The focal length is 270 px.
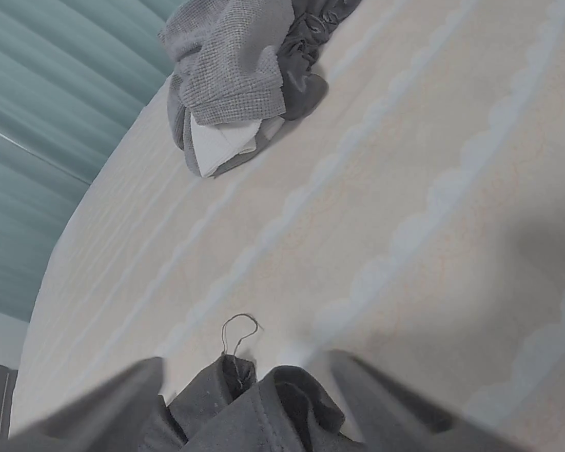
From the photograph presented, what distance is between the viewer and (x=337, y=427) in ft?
0.340

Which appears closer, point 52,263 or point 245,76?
point 245,76

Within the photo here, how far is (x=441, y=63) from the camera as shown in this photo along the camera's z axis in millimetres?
154

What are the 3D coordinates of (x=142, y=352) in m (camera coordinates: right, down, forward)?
(-0.128, 0.120, 0.214)

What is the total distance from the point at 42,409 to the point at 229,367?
1.855ft

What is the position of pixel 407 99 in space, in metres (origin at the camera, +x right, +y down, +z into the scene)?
(0.085, -0.082, 0.161)

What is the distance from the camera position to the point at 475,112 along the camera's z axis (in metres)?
0.128

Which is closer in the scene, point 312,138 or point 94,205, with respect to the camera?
point 312,138

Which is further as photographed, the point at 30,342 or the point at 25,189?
the point at 25,189

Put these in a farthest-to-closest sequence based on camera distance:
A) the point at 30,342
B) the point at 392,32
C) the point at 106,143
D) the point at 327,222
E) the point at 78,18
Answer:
the point at 106,143
the point at 78,18
the point at 30,342
the point at 392,32
the point at 327,222

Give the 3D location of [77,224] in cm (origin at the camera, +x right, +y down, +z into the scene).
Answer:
(-78.3, -0.4, 84.2)

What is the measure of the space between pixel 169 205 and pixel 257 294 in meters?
0.204

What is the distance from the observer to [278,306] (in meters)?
0.155

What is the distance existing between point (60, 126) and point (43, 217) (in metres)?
0.631

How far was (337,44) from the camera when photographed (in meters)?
0.243

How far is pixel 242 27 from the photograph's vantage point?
0.596ft

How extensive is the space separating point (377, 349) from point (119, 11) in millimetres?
1543

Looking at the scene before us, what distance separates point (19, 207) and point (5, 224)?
19.8cm

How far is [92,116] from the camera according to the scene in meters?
1.115

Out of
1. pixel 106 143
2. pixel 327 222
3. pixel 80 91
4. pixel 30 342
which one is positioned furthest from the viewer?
pixel 106 143

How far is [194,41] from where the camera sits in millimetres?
206

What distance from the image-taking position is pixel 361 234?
14.4cm

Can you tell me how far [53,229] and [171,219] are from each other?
5.648 feet
